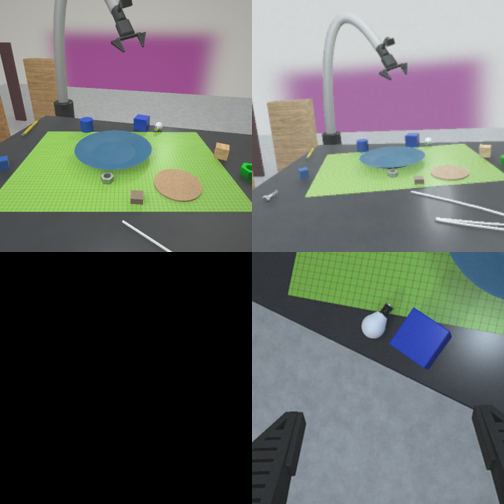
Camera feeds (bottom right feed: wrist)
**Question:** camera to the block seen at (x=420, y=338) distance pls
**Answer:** About 332 mm.

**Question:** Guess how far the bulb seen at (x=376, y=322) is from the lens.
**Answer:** About 366 mm.

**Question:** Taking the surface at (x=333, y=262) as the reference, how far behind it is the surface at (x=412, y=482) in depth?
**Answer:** About 893 mm.

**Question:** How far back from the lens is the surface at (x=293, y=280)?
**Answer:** About 423 mm.

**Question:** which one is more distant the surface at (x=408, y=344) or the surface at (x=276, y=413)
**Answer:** The surface at (x=276, y=413).

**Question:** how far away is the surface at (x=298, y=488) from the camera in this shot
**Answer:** About 1436 mm.

